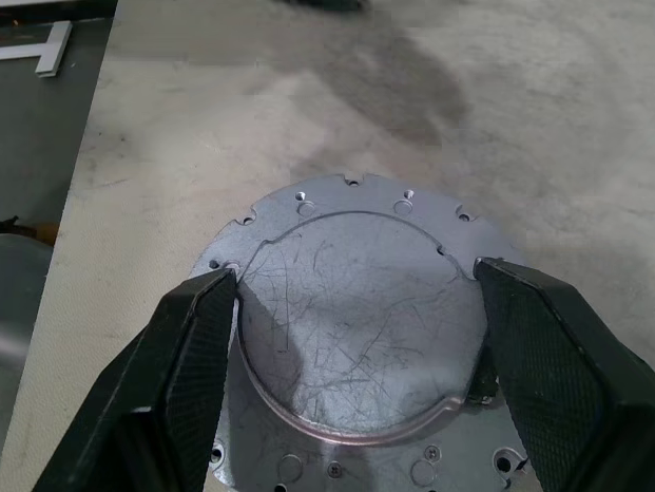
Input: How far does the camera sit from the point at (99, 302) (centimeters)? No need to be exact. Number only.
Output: 14
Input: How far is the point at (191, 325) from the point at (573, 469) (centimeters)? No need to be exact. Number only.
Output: 6
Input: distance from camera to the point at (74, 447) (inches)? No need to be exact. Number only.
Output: 2
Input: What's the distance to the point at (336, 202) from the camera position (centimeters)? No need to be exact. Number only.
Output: 12
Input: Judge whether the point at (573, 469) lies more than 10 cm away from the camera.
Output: No
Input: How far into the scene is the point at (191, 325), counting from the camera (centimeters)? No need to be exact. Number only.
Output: 7
